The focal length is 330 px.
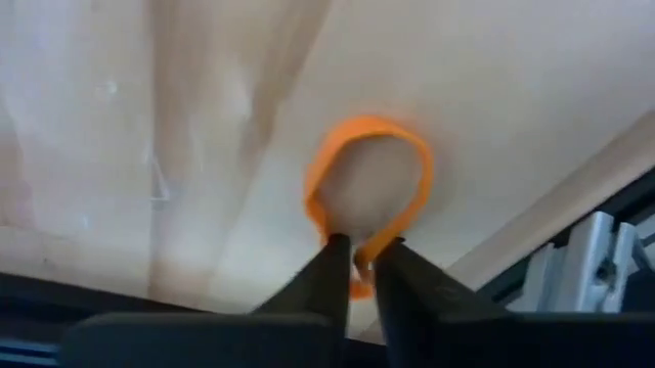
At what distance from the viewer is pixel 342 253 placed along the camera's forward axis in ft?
0.285

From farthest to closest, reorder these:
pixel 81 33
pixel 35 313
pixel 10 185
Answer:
pixel 35 313 > pixel 10 185 > pixel 81 33

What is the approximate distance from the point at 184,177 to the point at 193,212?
0.47 inches

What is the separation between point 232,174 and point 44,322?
0.100 meters

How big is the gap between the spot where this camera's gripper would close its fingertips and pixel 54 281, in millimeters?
105

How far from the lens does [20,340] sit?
113 millimetres

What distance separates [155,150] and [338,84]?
0.141 ft

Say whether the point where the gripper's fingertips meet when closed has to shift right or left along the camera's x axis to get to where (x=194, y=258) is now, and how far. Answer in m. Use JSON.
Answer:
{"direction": "left", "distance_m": 0.051}

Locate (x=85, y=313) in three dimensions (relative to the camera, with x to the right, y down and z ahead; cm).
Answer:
(-8.6, 4.4, 11.5)

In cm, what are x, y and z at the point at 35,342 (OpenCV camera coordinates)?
(-10.2, 5.4, 11.4)

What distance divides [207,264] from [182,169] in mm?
38

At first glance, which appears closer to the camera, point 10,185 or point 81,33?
point 81,33

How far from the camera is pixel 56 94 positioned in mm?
64

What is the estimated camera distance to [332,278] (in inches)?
2.84

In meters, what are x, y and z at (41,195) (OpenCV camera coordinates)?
(-0.074, 0.002, 0.083)

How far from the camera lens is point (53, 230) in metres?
0.093

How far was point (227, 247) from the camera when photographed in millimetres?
96

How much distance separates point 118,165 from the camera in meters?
0.075

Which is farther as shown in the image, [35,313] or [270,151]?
[35,313]

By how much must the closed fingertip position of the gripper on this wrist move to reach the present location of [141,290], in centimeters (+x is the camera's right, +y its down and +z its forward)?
(-7.5, 1.7, 0.4)

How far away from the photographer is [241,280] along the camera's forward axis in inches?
4.23

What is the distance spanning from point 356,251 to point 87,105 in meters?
0.075

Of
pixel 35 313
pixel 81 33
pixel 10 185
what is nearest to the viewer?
pixel 81 33

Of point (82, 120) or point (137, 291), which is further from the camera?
point (137, 291)

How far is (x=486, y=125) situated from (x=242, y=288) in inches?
3.49

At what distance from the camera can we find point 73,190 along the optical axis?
82 millimetres

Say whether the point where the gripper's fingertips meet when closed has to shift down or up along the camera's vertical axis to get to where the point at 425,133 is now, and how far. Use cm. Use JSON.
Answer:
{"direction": "up", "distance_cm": 3.0}
